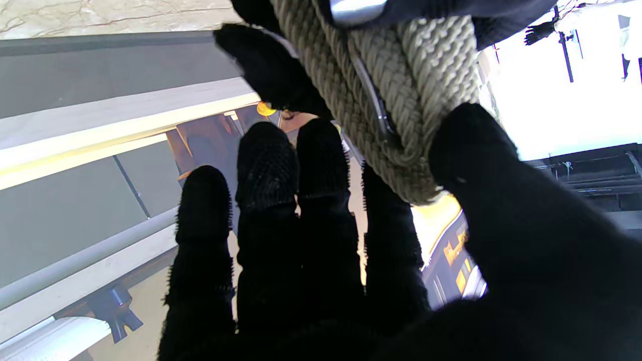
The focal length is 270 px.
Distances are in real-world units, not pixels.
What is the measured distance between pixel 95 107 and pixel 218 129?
149 millimetres

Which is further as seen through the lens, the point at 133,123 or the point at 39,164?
the point at 133,123

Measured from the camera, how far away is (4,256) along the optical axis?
0.831ft

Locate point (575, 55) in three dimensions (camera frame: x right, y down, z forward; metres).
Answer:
(2.501, -1.231, 2.646)

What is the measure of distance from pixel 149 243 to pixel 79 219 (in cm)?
7.3

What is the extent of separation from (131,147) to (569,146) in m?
4.898

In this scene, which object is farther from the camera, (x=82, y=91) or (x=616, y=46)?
(x=616, y=46)

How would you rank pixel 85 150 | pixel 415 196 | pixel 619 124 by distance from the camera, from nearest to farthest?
1. pixel 415 196
2. pixel 85 150
3. pixel 619 124

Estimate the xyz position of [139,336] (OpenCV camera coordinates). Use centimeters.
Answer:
(-20.3, 17.4, 30.3)

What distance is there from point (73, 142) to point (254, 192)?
34.1cm

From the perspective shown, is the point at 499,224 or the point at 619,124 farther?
the point at 619,124

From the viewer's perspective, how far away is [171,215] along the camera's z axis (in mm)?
351

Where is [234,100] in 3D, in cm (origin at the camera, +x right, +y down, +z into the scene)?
(-14.1, -13.2, 45.1)

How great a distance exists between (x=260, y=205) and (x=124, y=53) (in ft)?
1.328

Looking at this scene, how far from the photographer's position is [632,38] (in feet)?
5.540

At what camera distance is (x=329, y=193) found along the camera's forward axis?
0.107m

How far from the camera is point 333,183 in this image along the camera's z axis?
0.350ft

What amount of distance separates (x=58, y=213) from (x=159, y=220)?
95 mm

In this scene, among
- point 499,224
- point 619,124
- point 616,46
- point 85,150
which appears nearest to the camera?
point 499,224

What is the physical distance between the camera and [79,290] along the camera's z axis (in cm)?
28.1

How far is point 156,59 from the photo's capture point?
38.8 cm

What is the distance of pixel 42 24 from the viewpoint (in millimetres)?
288

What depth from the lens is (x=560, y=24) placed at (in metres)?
1.905
